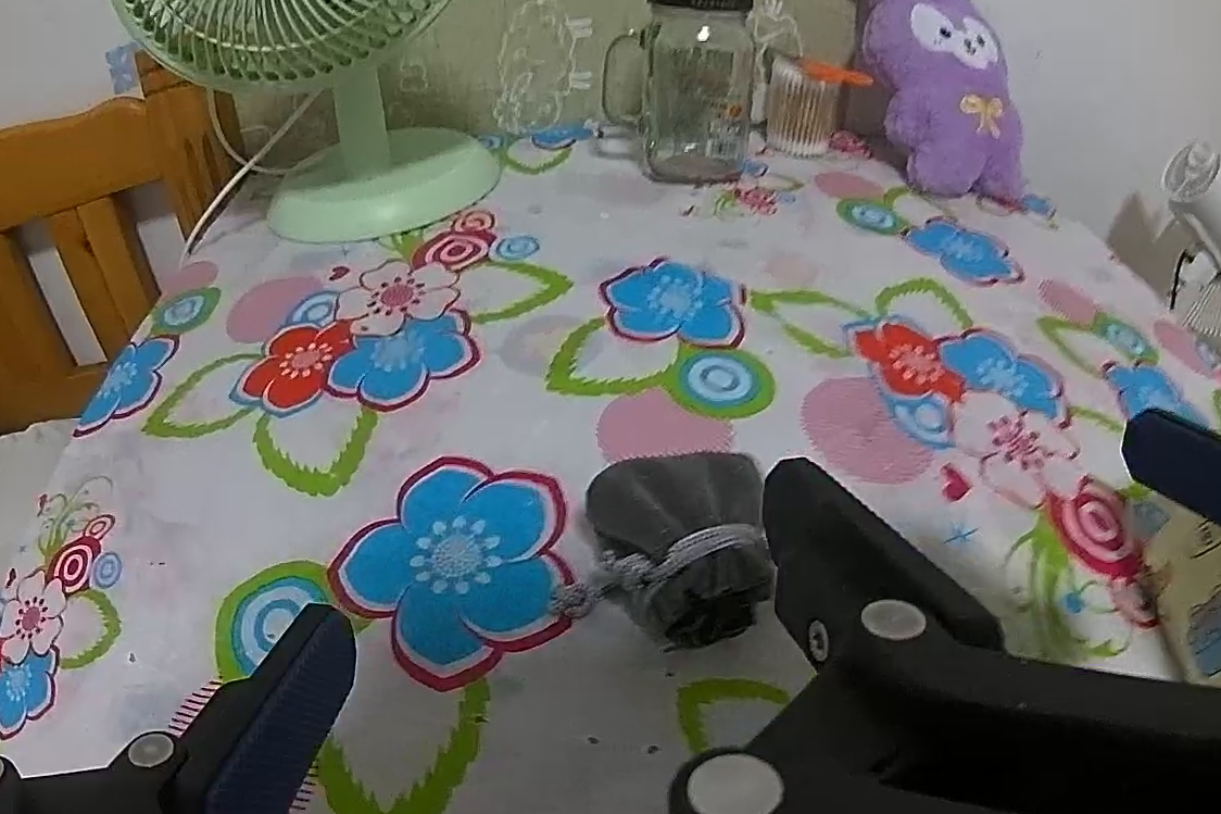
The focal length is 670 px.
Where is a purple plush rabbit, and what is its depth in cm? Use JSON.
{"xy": [929, 46], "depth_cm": 42.6}
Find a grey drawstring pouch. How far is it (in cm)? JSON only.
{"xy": [688, 566], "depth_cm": 17.8}
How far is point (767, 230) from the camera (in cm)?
39.9
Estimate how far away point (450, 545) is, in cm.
22.6
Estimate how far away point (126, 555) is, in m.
0.214
